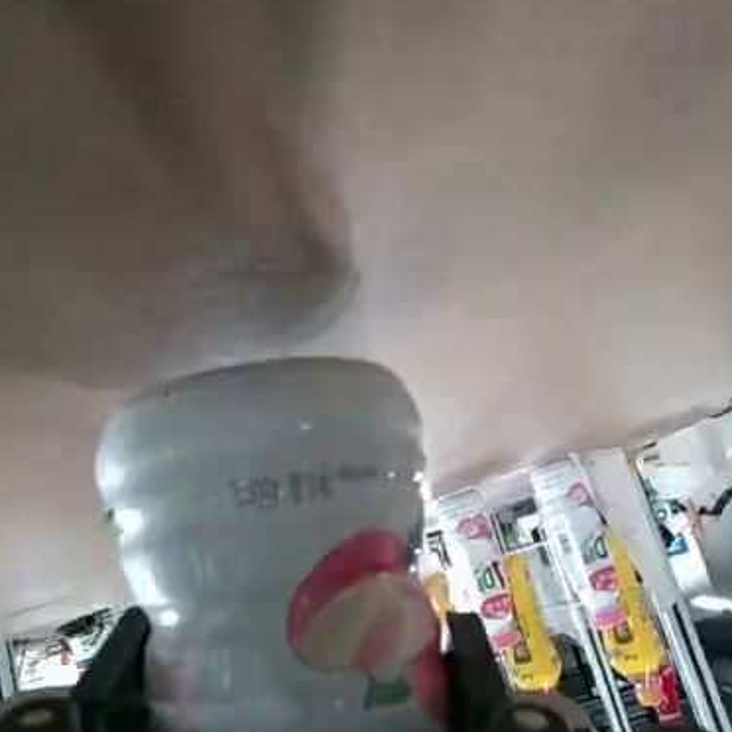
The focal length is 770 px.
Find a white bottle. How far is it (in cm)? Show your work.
Pixel: (258, 485)
Opposite edges: (154, 623), (425, 597)
Span in the image = √((425 − 154)² + (623 − 597)²) = 272 px
Physical span ≈ 4.2 cm
Depth = focal length × physical span / span in the image = 770 × 4.2 / 272 = 11.9 cm
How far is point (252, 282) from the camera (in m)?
0.13
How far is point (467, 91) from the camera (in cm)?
9.2
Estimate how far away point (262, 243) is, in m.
0.12
